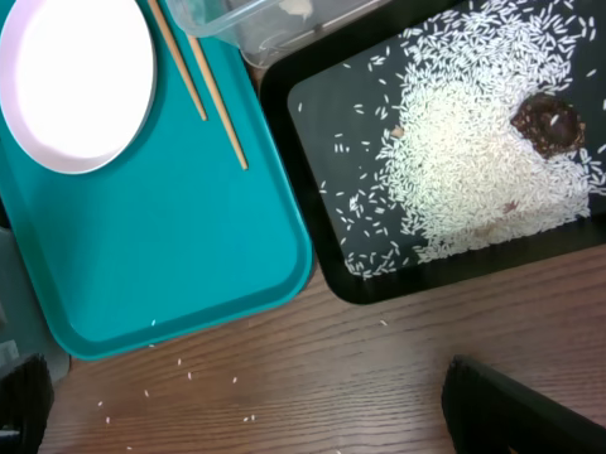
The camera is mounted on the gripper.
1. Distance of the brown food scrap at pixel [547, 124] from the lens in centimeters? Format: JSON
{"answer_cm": 26.7}
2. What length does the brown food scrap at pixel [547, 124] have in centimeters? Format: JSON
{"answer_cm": 4.4}
